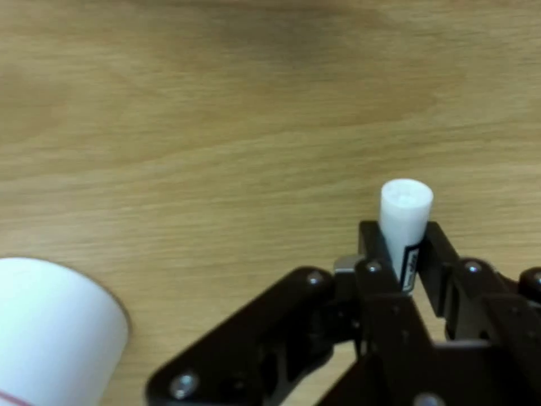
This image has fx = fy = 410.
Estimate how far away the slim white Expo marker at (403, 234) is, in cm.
15.3
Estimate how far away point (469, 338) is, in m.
0.111
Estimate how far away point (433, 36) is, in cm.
15.2
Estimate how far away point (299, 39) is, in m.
0.153
